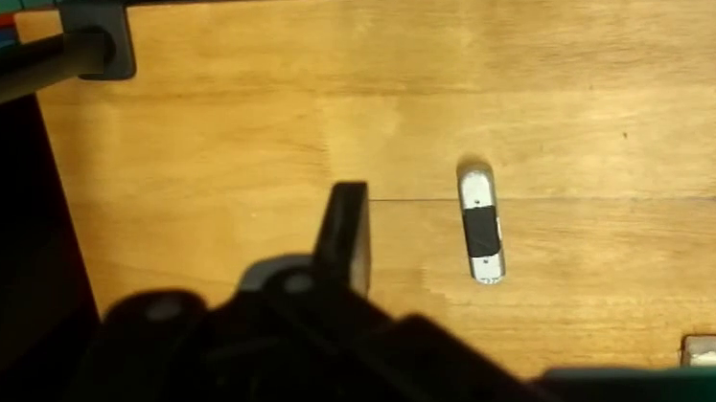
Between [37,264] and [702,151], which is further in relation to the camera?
[37,264]

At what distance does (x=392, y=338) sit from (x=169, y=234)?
0.50 m

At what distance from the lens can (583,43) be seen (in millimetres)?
433

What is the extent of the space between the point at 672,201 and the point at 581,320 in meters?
0.11

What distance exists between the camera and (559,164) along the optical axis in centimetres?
46.7

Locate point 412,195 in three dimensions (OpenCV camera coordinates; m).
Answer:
(0.040, -0.004, 0.504)

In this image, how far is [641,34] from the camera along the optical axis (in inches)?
16.59

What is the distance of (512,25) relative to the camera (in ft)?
1.44

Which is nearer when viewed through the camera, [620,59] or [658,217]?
[620,59]

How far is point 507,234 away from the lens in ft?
1.63

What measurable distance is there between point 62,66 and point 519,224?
320mm

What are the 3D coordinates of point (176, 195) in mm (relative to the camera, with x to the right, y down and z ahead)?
(-135, -4, 556)

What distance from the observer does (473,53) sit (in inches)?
17.87

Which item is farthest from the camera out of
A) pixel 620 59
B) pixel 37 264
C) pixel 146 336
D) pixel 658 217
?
pixel 37 264

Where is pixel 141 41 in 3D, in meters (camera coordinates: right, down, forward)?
(-0.150, -0.112, 0.514)

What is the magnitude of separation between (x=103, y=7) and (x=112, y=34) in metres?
0.02

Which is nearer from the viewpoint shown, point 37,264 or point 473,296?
point 473,296

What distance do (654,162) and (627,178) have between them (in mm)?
21

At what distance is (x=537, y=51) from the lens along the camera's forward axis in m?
0.44

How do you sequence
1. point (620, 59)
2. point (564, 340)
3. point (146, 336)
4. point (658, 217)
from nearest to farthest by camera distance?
point (146, 336)
point (620, 59)
point (658, 217)
point (564, 340)

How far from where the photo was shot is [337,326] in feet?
0.33

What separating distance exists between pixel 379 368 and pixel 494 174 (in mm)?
407

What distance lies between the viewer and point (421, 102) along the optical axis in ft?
1.56
